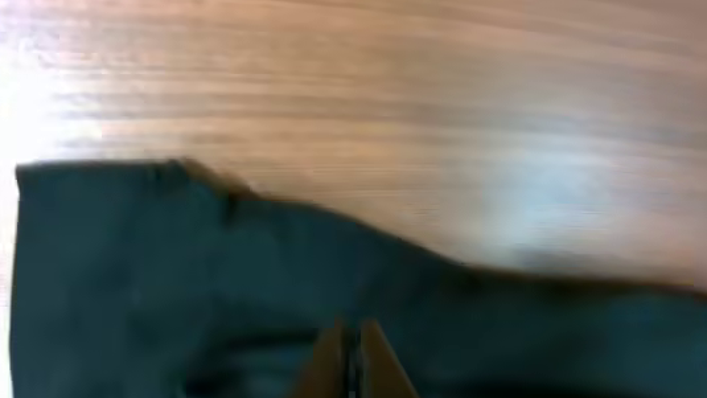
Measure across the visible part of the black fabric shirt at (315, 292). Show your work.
Physical span ≈ 43.0 cm
Endpoints: (13, 292), (675, 292)
Span in the image = 675 − 13 = 662 px
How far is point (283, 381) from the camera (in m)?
0.26
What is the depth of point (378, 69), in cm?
24.3
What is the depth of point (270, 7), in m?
0.23
